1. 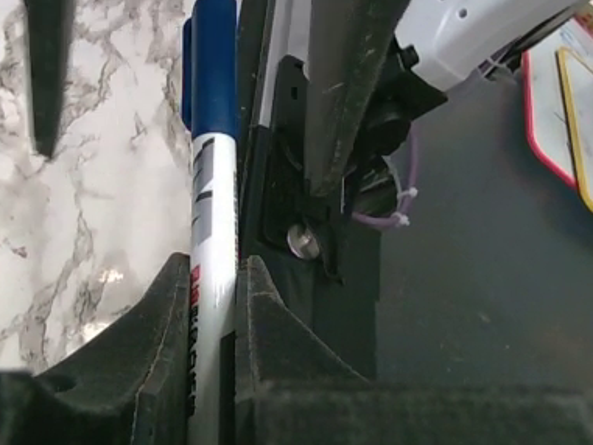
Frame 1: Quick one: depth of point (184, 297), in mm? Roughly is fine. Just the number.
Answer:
115
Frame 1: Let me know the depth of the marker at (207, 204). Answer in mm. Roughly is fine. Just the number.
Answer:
128
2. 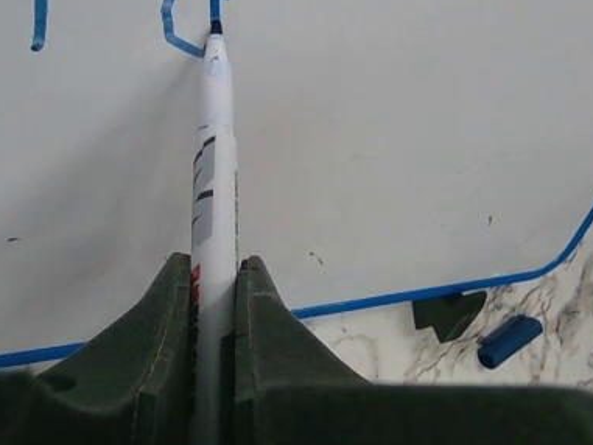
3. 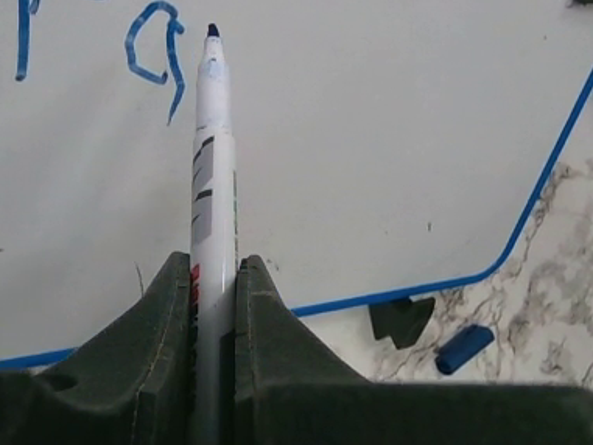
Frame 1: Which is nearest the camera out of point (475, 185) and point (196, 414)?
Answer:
point (196, 414)
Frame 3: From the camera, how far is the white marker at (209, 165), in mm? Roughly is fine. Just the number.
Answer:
133
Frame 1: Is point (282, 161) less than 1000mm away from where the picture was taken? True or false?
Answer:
true
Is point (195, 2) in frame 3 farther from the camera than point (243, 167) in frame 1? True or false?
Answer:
false
